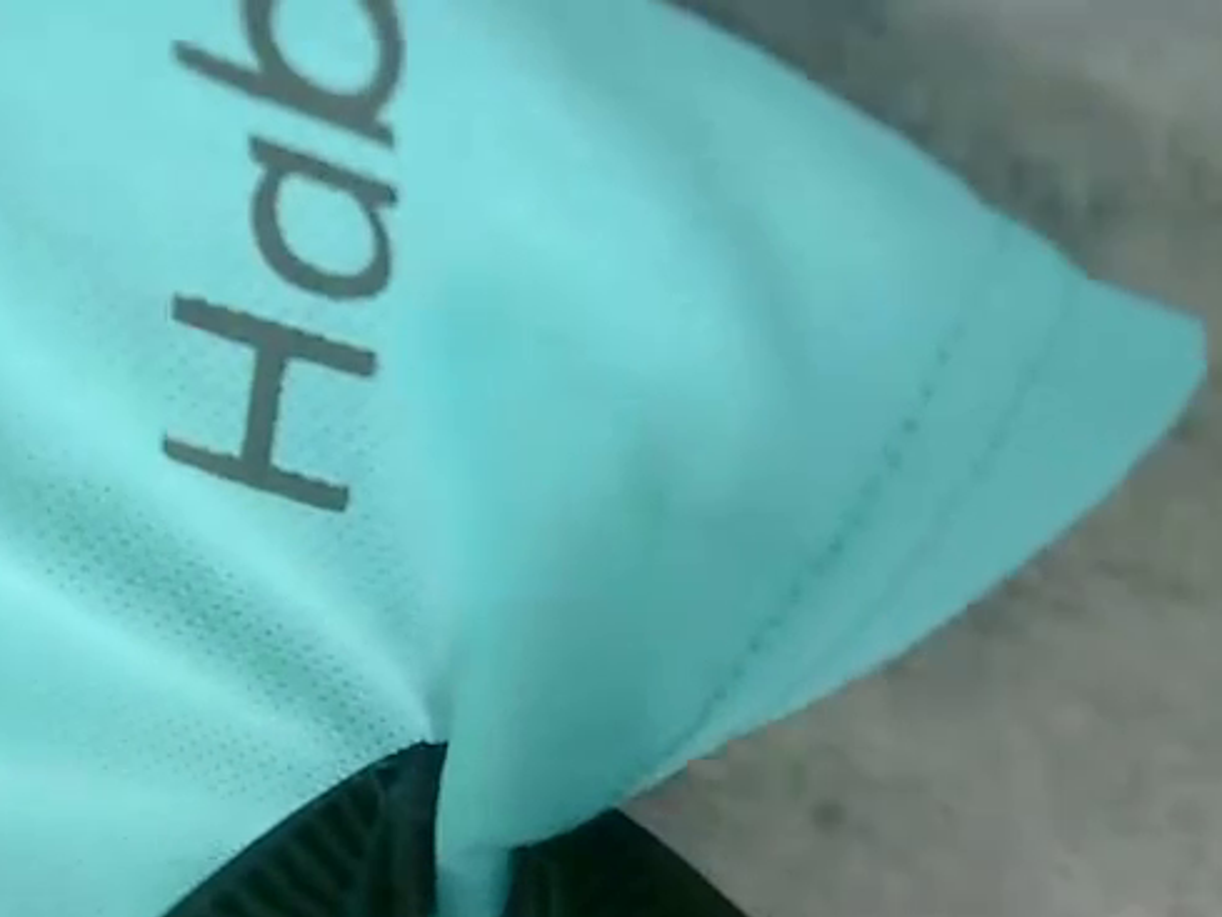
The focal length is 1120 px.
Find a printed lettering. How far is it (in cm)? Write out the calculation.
Location: (301, 266)
Edge pixels: (253, 204), (391, 250)
Apparent size = √((391 − 253)² + (250 − 204)²) = 145 px
Actual size ≈ 1.4 cm
Distance = focal length × actual size / apparent size = 1120 × 1.4 / 145 = 10.8 cm
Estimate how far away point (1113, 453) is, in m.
0.109
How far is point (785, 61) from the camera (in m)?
0.095
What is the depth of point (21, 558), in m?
0.129
